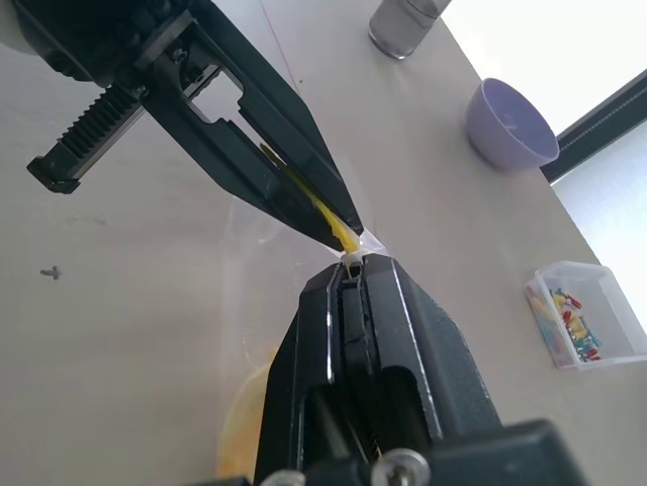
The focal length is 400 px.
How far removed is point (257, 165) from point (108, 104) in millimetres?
48

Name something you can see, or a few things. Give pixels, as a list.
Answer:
- clear plastic bag (253, 304)

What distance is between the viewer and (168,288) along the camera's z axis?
21.1cm

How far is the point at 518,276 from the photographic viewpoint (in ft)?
1.420

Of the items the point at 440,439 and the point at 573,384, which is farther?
the point at 573,384

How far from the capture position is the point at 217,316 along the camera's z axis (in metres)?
0.218

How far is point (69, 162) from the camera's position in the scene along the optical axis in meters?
0.119

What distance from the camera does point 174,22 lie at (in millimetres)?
108

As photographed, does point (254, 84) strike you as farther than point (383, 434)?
Yes

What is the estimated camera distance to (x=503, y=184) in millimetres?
533

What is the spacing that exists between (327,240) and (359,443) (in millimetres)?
67

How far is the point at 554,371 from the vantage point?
0.378 m

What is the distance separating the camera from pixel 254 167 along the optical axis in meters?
0.113

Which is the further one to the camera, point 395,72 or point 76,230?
point 395,72

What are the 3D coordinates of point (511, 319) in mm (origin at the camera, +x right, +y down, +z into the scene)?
(186, 77, 386)

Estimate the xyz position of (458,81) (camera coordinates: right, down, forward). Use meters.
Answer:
(0.221, -0.254, 0.634)

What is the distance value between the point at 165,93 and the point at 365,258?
7.6cm
